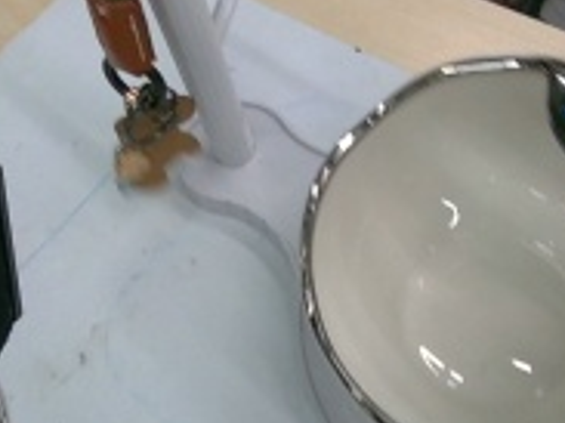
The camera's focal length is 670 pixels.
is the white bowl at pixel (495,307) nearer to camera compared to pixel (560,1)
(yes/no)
Yes.
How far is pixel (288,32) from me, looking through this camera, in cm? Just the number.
37.6
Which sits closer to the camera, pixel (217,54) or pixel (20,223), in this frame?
pixel (217,54)
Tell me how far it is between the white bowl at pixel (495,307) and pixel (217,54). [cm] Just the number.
14.9
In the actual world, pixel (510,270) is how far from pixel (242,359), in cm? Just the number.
11.7
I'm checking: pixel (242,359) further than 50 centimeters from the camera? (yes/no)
No.
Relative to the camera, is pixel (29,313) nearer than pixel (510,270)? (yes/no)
No.
